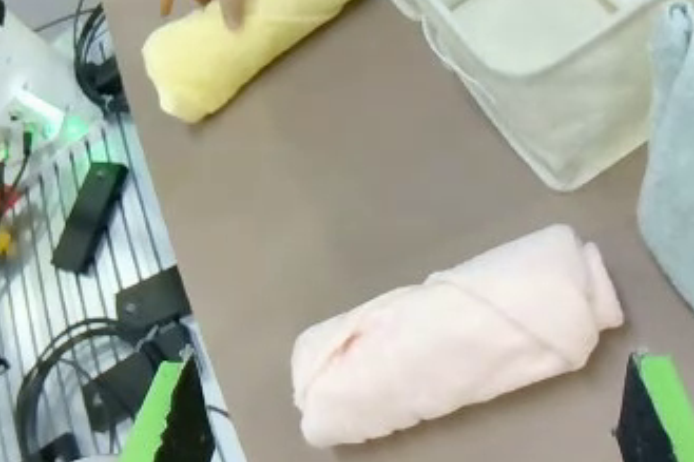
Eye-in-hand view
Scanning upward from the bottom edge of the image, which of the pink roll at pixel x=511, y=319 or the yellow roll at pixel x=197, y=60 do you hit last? The yellow roll.
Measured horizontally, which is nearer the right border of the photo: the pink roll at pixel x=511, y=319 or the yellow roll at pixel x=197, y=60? The pink roll.
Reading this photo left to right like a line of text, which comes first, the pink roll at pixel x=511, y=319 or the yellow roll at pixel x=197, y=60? The yellow roll.
